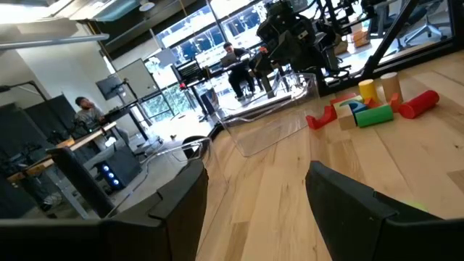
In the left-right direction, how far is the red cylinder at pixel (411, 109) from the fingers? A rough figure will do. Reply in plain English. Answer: The arm's lateral step to align the jaws with the red cylinder at pixel (411, 109) is 0.29 m to the right.
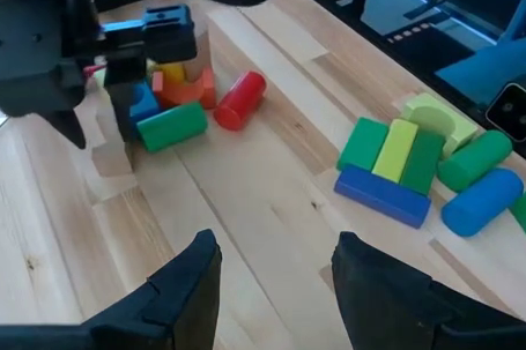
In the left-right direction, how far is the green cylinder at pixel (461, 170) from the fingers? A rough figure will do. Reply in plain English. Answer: The arm's lateral step to align the jaws with the green cylinder at pixel (461, 170) is 0.17 m to the right.
